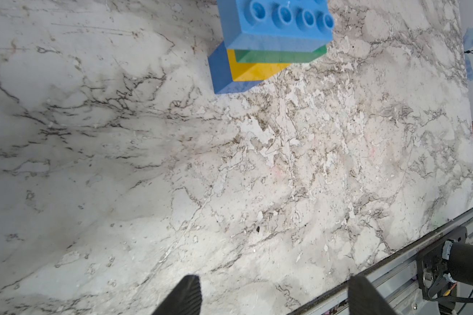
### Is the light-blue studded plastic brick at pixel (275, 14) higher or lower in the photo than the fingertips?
higher

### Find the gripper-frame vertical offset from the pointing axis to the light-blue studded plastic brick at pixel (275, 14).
up 89 mm

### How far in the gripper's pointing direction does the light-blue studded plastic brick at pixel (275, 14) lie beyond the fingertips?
70 mm

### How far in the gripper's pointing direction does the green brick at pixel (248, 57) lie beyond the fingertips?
89 mm

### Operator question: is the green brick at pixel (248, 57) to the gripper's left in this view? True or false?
true

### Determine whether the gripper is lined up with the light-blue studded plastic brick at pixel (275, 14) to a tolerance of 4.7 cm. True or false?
false

